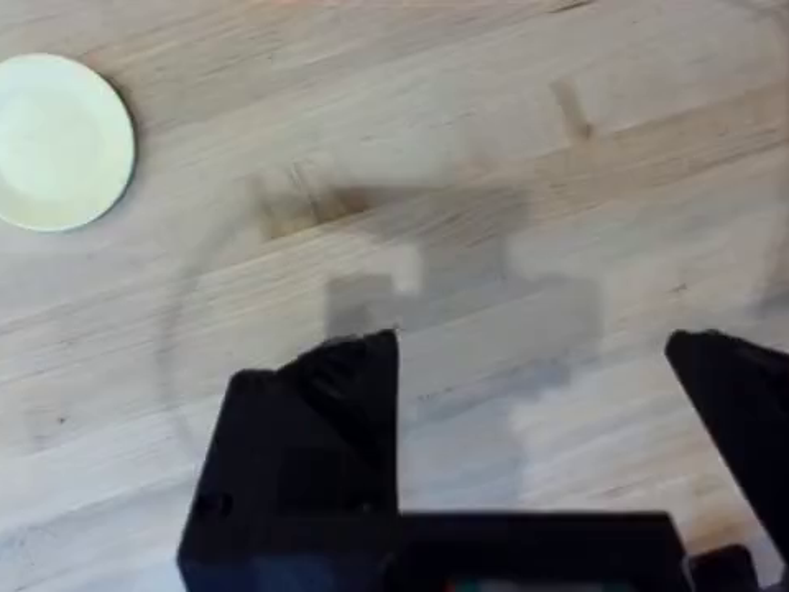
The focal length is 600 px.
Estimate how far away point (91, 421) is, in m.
0.418
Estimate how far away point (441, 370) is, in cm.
42.6
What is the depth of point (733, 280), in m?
0.430
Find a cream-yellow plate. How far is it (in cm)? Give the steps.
Location: (45, 140)
Edge pixels: (44, 53), (44, 231)
Apparent span = 231 - 53 = 178 px
Physical span ~ 11.6 cm
Depth = focal length * physical span / apparent span = 600 * 11.6 / 178 = 39.1 cm
